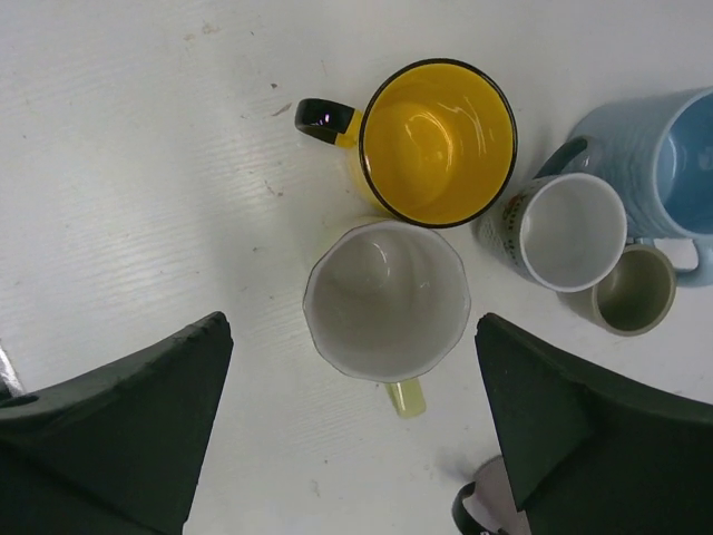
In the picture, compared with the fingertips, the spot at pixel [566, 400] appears lower.
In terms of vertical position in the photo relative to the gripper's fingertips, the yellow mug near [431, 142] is further up.
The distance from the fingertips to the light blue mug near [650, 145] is 22.4 centimeters.
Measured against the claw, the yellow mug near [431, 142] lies right.
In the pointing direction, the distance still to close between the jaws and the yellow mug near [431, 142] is 18.6 centimeters.
